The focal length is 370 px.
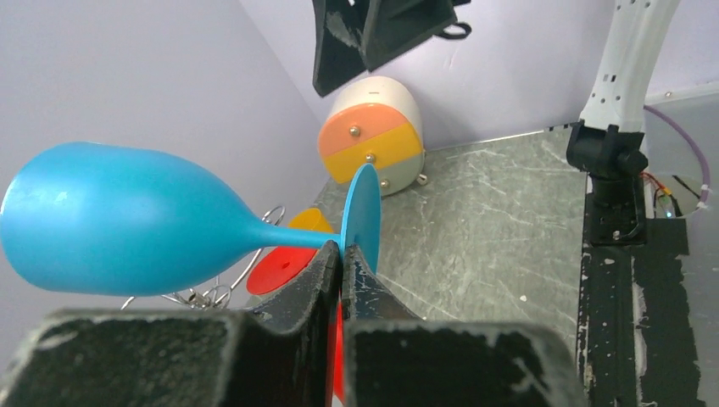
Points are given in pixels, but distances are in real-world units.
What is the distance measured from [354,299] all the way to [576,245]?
0.591 metres

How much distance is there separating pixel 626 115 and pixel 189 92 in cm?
82.4

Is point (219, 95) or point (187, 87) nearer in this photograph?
point (187, 87)

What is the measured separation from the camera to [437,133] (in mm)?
990

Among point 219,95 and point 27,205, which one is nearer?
point 27,205

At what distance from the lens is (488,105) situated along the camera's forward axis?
0.875 m

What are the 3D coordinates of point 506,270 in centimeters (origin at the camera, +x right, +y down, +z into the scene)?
(24.2, 10.6, 59.7)

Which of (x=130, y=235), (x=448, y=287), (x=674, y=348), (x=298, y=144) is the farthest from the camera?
(x=298, y=144)

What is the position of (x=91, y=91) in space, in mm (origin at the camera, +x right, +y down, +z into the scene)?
(-497, -214, 674)

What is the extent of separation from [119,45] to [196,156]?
255mm

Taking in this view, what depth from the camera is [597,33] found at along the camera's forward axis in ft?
2.257

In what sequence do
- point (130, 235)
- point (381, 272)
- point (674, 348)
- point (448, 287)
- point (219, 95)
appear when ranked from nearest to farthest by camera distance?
point (130, 235) → point (674, 348) → point (448, 287) → point (381, 272) → point (219, 95)

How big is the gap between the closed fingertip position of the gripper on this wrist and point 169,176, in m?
0.093

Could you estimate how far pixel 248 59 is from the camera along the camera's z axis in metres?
0.952

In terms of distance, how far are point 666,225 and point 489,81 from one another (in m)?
0.468

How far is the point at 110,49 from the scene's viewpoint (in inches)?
27.66

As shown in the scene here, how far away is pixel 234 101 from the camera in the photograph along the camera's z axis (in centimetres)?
91.2

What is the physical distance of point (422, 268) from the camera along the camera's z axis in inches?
27.30

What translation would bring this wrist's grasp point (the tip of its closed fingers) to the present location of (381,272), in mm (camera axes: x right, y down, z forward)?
(53, 116, 588)

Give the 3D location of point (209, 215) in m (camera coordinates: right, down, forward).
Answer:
(-0.070, 0.005, 0.172)

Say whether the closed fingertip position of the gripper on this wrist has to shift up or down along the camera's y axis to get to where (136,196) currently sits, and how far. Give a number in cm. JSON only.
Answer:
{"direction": "up", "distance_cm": 2.2}

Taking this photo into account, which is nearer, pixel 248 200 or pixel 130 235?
pixel 130 235

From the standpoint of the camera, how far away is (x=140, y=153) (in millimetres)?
183

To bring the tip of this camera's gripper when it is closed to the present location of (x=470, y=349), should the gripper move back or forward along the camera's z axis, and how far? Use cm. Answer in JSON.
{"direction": "back", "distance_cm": 11.7}

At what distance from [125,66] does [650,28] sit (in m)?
0.867

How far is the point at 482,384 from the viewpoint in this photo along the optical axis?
0.101 feet

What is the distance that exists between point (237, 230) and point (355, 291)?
101 mm
